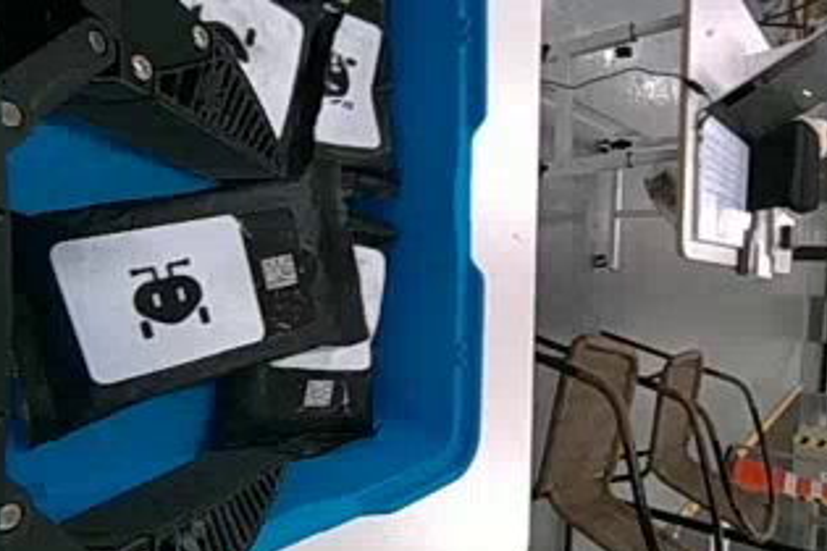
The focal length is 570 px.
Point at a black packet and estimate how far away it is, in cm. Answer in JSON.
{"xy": [177, 289], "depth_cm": 22.9}
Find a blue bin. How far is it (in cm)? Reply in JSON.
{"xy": [74, 169], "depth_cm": 22.2}
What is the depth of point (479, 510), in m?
0.488
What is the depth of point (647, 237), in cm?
279.1
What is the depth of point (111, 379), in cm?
21.4
